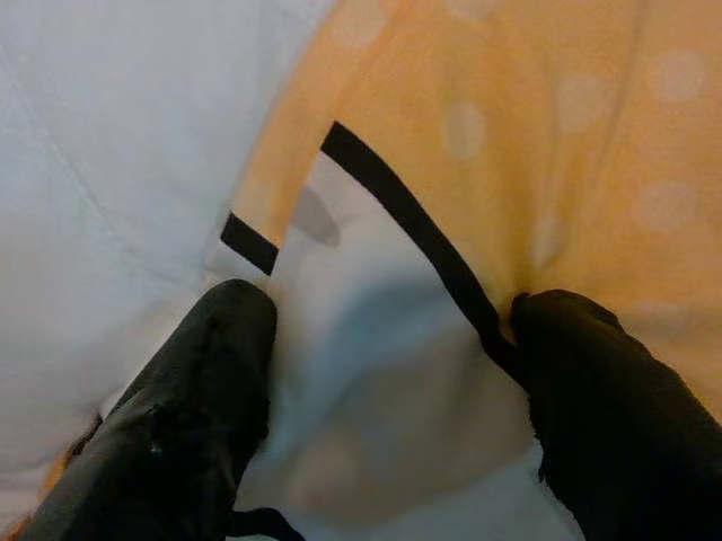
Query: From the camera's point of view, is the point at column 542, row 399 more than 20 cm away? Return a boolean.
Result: false
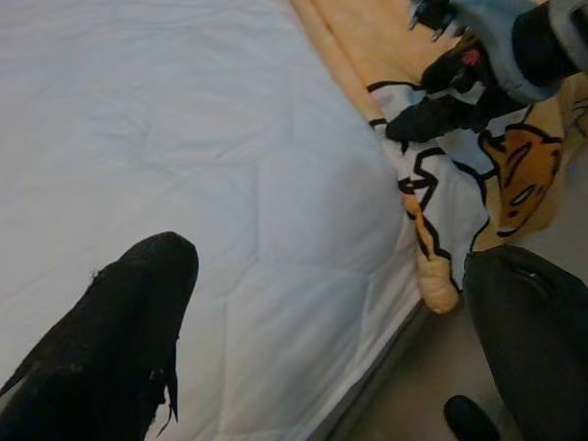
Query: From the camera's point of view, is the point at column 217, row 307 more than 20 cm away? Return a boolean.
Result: true
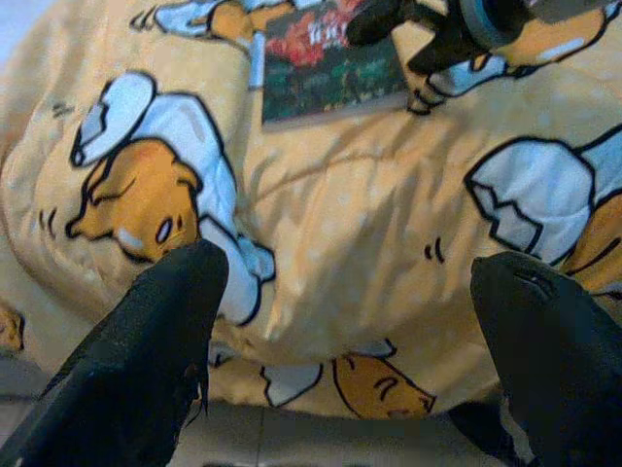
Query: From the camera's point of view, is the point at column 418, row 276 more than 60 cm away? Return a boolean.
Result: false
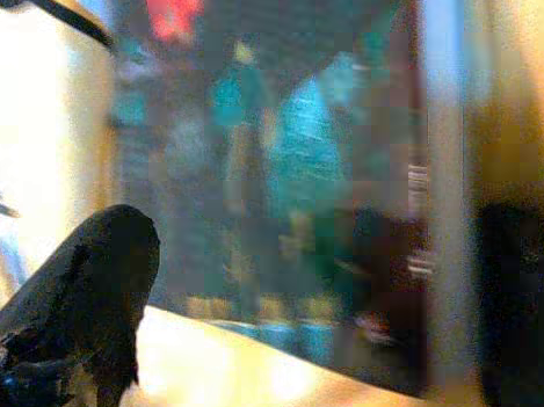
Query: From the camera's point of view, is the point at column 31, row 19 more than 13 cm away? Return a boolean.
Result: true
